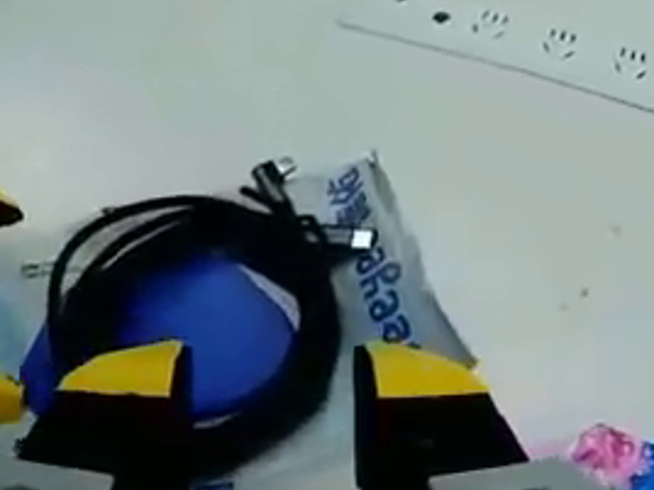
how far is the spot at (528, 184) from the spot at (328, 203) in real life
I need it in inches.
Approximately 3.3 inches.
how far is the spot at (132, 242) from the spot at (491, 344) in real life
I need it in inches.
Approximately 5.6 inches.
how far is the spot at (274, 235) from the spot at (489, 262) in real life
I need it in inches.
Approximately 3.2 inches.
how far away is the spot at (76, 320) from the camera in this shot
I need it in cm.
Approximately 17.7 centimetres.
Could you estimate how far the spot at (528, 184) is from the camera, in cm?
Approximately 20.4 centimetres.
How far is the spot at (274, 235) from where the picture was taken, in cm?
Approximately 19.0 centimetres.
